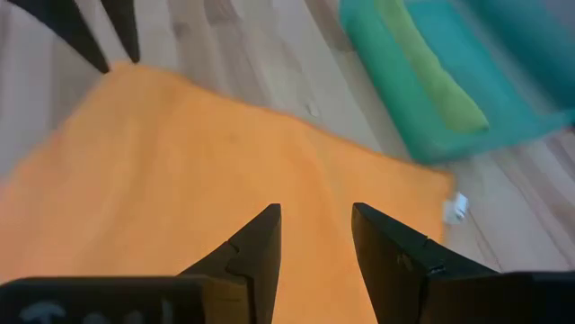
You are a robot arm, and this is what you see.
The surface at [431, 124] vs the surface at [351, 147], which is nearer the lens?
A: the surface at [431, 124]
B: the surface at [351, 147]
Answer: A
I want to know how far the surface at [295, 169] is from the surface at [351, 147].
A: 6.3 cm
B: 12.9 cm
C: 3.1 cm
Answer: A
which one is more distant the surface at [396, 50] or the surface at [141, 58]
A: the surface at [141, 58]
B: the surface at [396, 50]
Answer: A
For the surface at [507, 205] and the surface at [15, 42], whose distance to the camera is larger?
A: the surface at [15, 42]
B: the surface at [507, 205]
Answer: A
